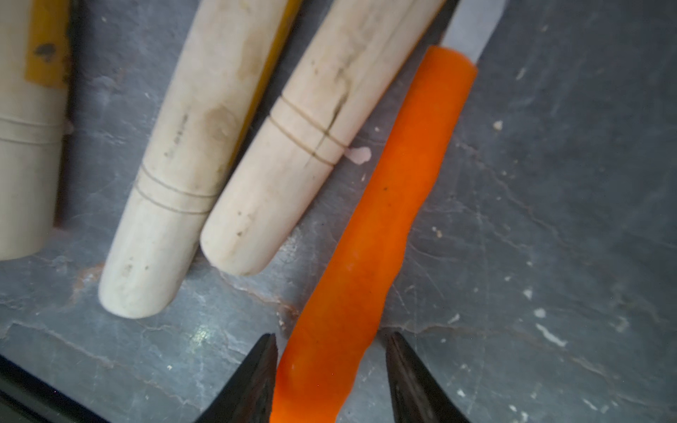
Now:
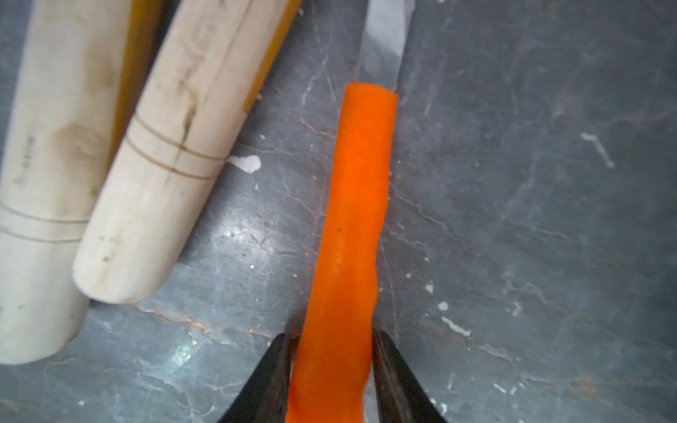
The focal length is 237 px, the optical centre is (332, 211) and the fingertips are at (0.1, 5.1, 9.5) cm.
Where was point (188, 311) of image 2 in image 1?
[279, 293]
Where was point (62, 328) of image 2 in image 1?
[169, 292]
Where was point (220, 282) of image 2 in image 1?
[314, 267]
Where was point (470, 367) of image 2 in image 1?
[560, 379]
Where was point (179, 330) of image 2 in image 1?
[268, 309]
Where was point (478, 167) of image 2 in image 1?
[603, 172]
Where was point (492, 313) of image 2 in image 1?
[594, 326]
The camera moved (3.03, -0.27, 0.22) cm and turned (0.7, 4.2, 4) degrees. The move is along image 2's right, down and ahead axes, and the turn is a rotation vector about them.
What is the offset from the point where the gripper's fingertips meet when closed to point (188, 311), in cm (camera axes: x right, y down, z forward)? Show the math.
In image 1: (279, 293)
Lens distortion: small
Corrected for the turn = (279, 293) rotated by (-0.7, -4.2, -4) degrees = (266, 302)
Disparity in x = 266 - 188 = 78 px
Pixels from centre = 266 - 332 = -66 px
Depth = (focal length · move right - pixels from centre · move ahead) / disparity = (237 · 3.03 - (-66) · 0.22) / 78 = (718.11 - (-14.52)) / 78 = 732.63 / 78 = 9.4 cm
Right of the camera ≈ -5.7 cm
Down from the camera ≈ 3.7 cm
From the fingertips = (right, down, depth) - fingertips = (-5.7, 3.7, 9.4) - (0.1, 5.1, 9.5) = (-5.8, -1.4, -0.1) cm
Between the fingers? no
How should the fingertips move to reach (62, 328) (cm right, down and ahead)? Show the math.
In image 1: (169, 292)
Lens distortion: small
Corrected for the turn = (169, 292) rotated by (-0.7, -4.2, -4) degrees = (148, 312)
Disparity in x = 148 - 62 = 86 px
Pixels from centre = 148 - 332 = -184 px
Depth = (focal length · move right - pixels from centre · move ahead) / disparity = (237 · 3.03 - (-184) · 0.22) / 86 = (718.11 - (-40.48)) / 86 = 758.59 / 86 = 8.8 cm
Right of the camera ≈ -10.1 cm
Down from the camera ≈ 4.1 cm
From the fingertips = (right, down, depth) - fingertips = (-10.1, 4.1, 8.8) - (0.1, 5.1, 9.5) = (-10.2, -1.0, -0.7) cm
Between the fingers? no
